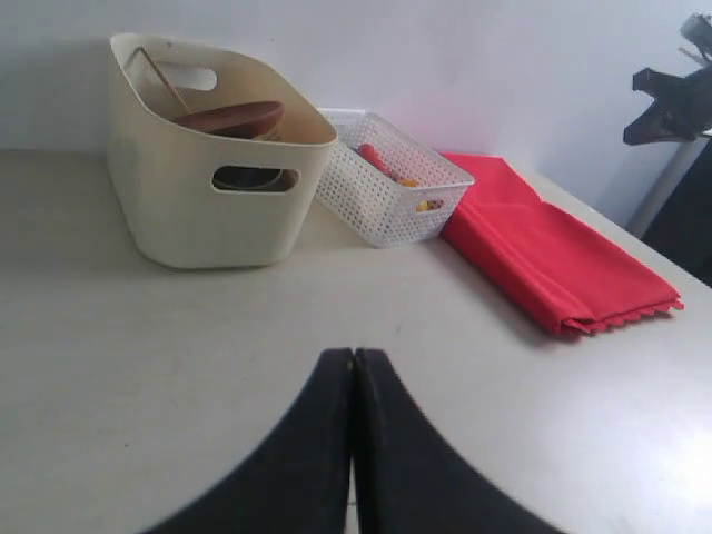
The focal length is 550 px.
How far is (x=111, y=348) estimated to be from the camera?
0.398 metres

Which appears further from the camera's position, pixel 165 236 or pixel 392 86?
pixel 392 86

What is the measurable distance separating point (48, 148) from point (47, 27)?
0.132 meters

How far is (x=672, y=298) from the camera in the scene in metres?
0.721

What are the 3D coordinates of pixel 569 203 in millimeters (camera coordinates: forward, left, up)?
(1006, -393, 72)

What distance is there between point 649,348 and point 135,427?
0.562 m

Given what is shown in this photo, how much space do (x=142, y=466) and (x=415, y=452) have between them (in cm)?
30.6

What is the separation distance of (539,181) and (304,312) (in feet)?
2.309

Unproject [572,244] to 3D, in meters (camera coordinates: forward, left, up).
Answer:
(0.789, -0.313, -0.003)

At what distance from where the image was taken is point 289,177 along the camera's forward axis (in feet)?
1.595

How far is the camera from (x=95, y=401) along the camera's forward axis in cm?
35.8

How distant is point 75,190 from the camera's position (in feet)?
1.802

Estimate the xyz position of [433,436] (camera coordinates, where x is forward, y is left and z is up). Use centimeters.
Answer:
(8.2, -1.2, -2.9)

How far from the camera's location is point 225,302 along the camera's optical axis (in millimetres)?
478

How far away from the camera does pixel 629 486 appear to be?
440 mm

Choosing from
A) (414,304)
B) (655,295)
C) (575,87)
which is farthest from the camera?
(575,87)

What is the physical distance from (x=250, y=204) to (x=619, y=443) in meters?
0.381

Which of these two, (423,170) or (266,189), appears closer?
(266,189)

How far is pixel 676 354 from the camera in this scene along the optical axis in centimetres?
65.0

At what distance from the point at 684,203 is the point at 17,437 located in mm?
1414

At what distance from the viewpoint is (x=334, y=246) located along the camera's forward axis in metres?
0.615

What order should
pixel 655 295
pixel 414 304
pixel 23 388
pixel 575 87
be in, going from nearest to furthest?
pixel 23 388 → pixel 414 304 → pixel 655 295 → pixel 575 87
